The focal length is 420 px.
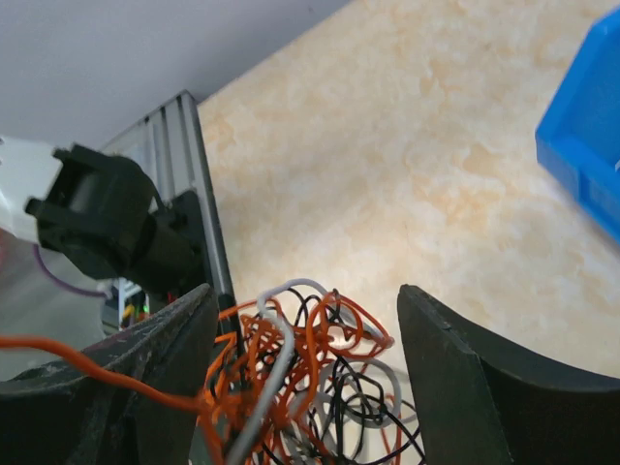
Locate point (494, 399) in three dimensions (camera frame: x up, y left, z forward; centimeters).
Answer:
(-2.9, -3.2, 7.2)

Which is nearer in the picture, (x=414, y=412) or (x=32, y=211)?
(x=414, y=412)

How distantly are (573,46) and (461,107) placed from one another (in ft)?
0.336

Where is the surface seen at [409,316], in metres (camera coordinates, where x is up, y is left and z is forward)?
(-0.027, -0.032, 0.135)

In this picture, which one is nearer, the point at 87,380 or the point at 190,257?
the point at 87,380

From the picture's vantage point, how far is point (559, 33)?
36.1 cm

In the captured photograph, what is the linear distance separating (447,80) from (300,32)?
286 mm

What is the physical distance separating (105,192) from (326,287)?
0.615ft

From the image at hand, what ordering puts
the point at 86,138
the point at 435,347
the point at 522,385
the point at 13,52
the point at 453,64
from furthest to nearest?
the point at 86,138
the point at 13,52
the point at 453,64
the point at 435,347
the point at 522,385

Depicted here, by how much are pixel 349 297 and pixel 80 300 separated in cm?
33.1

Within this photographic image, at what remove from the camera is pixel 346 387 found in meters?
0.293

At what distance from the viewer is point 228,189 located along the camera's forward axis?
18.42 inches

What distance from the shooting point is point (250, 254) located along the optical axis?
404mm

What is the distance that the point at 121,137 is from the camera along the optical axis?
0.639m

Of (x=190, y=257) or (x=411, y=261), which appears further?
(x=190, y=257)

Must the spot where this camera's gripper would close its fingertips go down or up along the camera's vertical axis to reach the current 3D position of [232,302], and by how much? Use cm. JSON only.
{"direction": "down", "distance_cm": 4.3}

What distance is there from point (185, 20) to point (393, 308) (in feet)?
1.543

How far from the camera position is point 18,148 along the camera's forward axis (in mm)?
308

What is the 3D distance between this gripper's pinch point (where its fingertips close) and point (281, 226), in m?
0.257

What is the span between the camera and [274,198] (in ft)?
1.400

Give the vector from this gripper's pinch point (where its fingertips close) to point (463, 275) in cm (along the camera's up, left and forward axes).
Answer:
(-0.9, -11.0, 14.7)

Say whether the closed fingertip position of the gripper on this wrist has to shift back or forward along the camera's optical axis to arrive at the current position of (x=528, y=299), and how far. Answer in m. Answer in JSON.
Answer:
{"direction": "forward", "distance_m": 0.119}

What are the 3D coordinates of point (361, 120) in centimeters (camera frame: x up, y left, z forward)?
(11.3, -5.3, 42.2)

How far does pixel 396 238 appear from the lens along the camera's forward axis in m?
0.337

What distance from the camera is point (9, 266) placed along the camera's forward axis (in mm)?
592

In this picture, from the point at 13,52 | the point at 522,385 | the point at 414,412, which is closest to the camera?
the point at 522,385

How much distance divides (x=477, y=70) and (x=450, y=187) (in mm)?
130
